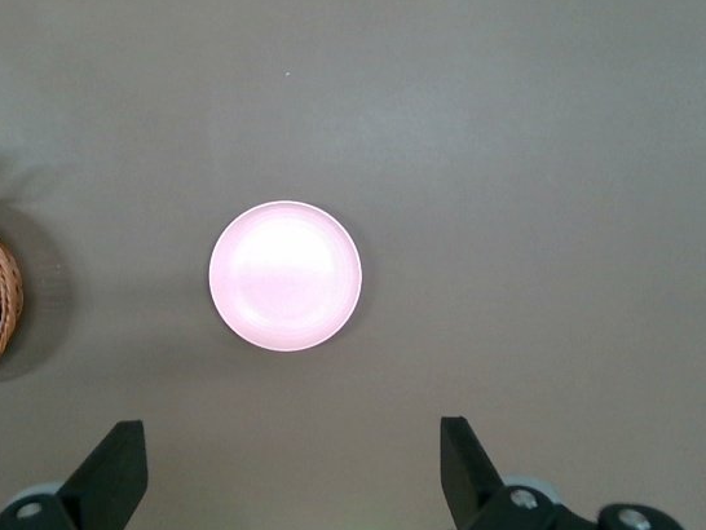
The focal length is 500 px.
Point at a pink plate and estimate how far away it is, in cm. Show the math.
Location: (286, 274)
Edge pixels: (208, 275), (361, 275)
Size in the image = 361 − 208 = 153 px
Real size ≈ 19.7 cm
Depth = focal length × real size ÷ size in the image = 500 × 19.7 ÷ 153 = 64.4 cm
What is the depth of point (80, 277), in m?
0.666
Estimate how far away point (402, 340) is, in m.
0.680
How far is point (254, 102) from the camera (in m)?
0.644
